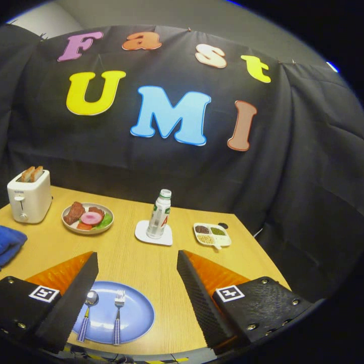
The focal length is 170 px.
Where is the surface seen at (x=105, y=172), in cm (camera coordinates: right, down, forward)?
(-38.3, -5.8, 77.7)

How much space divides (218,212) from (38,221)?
34.47 inches

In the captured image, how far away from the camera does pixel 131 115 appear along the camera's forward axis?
715 mm

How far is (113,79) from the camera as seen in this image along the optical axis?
2.116 feet

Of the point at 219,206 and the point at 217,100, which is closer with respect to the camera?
the point at 217,100

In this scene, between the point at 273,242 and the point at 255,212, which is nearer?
the point at 273,242

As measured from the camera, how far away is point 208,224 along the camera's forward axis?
2.412 feet

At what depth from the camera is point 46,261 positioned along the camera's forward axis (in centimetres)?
28.6

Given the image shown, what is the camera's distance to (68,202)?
2.099 ft

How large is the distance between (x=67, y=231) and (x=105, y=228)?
0.468 ft

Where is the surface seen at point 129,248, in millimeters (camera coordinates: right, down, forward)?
(-161, 248, 475)

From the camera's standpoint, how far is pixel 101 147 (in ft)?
2.42

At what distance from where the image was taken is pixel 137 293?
0.28 m

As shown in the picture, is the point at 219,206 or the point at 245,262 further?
the point at 219,206

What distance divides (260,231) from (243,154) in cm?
54.1

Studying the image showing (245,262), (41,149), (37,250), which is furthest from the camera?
(41,149)

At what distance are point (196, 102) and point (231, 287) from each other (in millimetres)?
833

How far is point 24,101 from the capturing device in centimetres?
55.5

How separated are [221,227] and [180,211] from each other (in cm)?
24.1

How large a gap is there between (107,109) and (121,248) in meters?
0.72

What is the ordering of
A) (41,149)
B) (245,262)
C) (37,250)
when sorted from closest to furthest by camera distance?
(37,250) → (245,262) → (41,149)

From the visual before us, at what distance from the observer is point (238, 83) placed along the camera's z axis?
0.72 meters

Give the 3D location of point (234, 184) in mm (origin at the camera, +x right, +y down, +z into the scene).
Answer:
(283, 15, 867)
